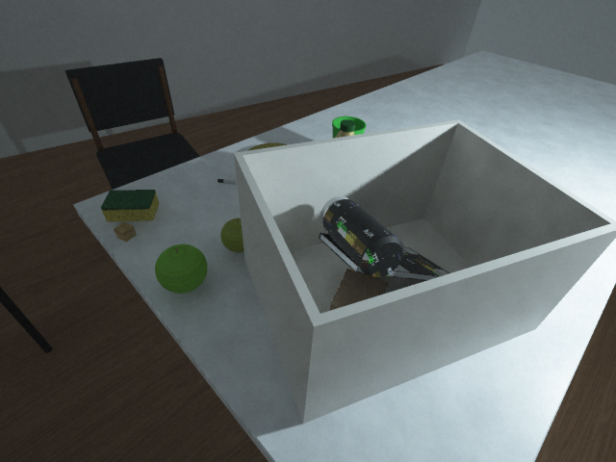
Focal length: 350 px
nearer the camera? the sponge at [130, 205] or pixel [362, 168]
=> pixel [362, 168]
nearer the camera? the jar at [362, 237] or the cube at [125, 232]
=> the jar
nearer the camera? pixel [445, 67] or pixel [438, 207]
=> pixel [438, 207]
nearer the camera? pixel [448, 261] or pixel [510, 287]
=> pixel [510, 287]
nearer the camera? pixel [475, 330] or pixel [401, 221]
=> pixel [475, 330]
